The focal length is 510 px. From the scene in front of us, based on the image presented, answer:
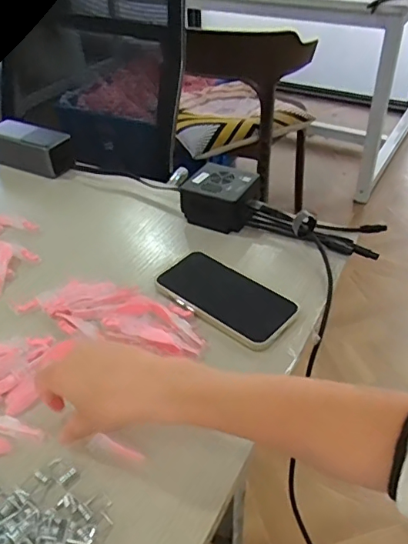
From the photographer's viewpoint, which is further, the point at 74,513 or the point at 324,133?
the point at 324,133

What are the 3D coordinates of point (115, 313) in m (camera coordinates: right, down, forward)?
(-0.088, 0.041, 0.502)

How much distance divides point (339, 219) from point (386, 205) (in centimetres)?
18.0

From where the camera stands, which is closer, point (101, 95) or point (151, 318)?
point (151, 318)

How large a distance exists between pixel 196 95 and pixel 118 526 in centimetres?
147.6

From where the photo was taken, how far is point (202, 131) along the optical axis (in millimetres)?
1427

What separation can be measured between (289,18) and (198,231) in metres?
1.54

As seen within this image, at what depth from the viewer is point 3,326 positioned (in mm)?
506

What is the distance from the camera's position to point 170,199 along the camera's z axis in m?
0.66

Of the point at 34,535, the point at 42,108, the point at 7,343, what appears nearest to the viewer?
the point at 34,535

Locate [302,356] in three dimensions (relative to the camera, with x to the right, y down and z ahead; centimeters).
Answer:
(9.2, 7.9, 47.2)

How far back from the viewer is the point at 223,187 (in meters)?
0.60

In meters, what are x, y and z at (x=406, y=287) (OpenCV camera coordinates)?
(0.638, 0.049, 1.596)

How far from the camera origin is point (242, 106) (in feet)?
5.15

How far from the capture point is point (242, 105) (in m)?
1.57

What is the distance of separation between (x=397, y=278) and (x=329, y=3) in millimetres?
909

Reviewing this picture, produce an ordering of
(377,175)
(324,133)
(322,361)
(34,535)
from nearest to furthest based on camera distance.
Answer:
(34,535)
(322,361)
(377,175)
(324,133)

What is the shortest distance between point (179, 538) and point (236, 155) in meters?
1.21

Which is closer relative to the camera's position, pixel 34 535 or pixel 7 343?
pixel 34 535

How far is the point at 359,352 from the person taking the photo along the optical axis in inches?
53.91

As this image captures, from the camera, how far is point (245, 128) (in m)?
1.42

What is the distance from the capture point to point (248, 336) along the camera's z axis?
0.47 m

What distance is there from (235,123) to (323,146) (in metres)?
0.83
